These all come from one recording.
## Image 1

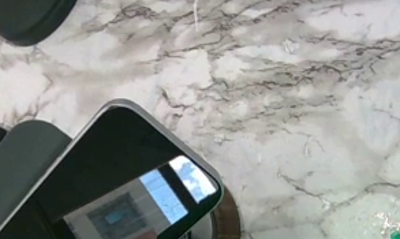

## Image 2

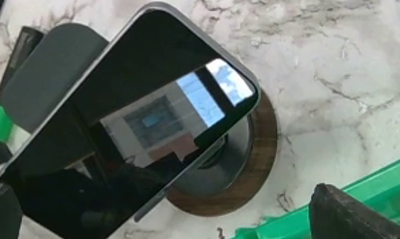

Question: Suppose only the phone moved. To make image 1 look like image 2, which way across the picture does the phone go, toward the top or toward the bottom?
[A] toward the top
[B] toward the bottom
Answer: A

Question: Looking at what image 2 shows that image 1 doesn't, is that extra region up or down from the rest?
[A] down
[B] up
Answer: A

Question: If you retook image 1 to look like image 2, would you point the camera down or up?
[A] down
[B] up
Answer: A

